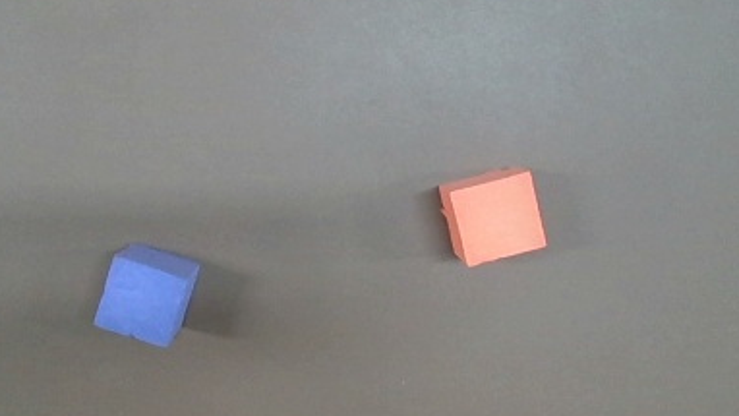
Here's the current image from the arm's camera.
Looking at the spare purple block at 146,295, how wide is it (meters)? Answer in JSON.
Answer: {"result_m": 0.068}
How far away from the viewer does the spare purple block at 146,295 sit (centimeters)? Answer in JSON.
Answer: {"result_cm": 57.4}
